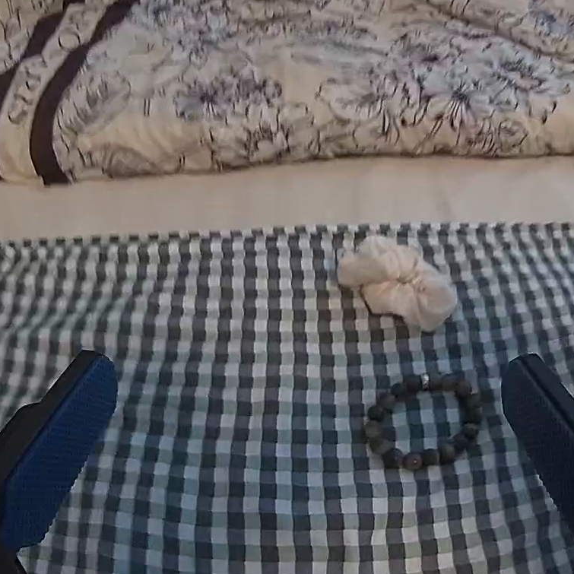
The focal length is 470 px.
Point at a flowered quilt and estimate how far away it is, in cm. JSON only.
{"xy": [83, 25], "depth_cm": 59.3}
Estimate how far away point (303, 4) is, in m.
0.65
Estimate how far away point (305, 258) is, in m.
0.39
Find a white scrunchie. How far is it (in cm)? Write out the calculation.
Location: (391, 276)
Opposite edges: (358, 249), (443, 321)
Size in the image = sqrt((443 - 358)**2 + (321 - 249)**2) = 111 px
Actual size ~ 8.4 cm
Distance = focal length * actual size / size in the image = 470 * 8.4 / 111 = 35.6 cm
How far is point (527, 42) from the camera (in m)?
0.56
